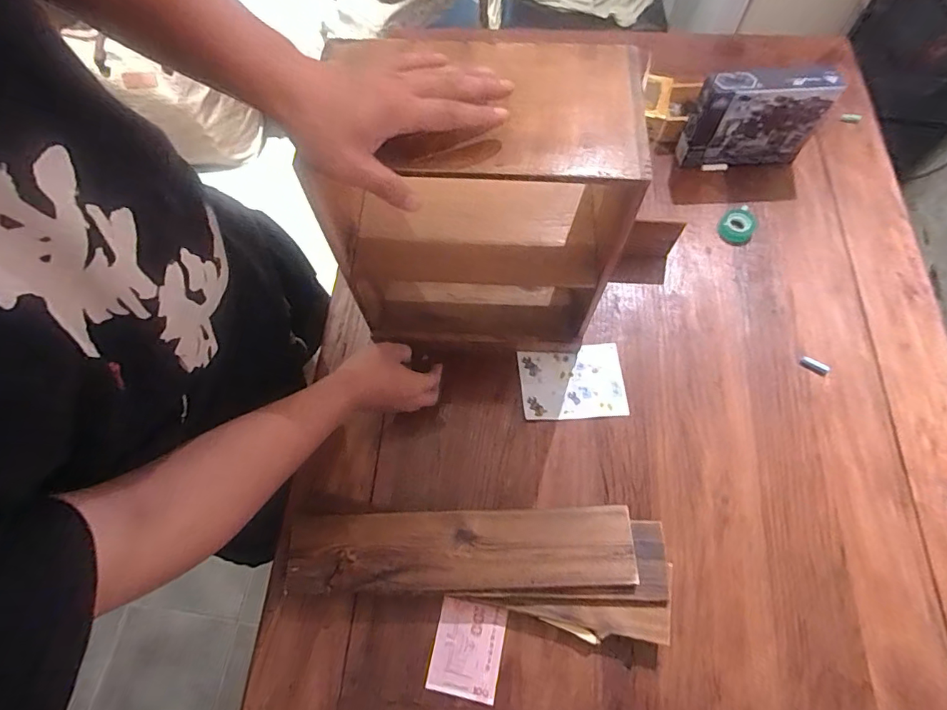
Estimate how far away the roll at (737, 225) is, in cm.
77.1
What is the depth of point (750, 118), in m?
0.741
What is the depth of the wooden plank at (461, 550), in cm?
56.3
